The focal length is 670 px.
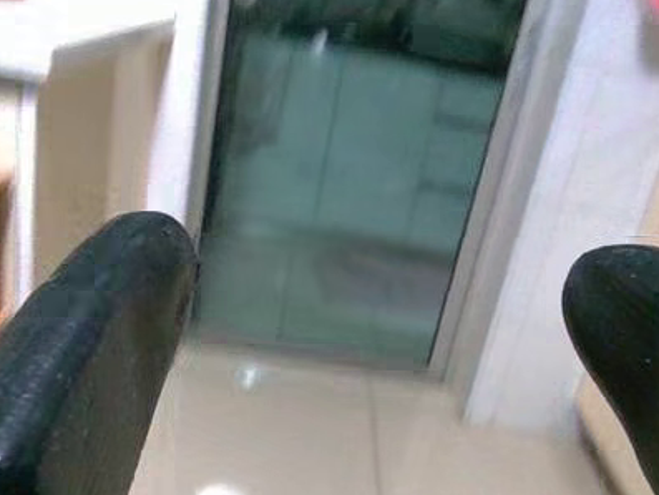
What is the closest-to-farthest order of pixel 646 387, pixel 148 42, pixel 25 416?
pixel 25 416 → pixel 646 387 → pixel 148 42

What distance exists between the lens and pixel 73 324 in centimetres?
6.8

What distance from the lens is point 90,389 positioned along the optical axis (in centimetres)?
6.7

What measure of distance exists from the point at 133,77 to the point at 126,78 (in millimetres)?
22

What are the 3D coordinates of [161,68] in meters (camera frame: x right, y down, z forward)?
(-0.276, -0.292, 1.088)

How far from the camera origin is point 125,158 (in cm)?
99.9

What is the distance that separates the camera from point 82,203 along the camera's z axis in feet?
2.89

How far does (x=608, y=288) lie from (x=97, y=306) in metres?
0.06

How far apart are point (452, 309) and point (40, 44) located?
36.29 inches

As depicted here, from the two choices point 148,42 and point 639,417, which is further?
point 148,42

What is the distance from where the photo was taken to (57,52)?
0.70 meters

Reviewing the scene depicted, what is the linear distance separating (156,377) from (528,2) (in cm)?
120.4

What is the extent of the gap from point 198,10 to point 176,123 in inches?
7.54

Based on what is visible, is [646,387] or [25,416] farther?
[646,387]

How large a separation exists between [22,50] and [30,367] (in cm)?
73.7

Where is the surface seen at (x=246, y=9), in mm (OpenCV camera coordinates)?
(-154, -433, 1202)

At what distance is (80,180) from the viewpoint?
85.6cm

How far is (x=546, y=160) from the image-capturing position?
1.13 m

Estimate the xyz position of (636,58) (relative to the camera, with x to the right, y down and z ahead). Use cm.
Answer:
(48.6, -30.0, 105.8)

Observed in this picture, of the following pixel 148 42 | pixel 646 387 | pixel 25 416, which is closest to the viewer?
pixel 25 416

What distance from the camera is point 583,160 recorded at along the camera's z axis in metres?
1.13

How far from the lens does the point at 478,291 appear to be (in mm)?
1299
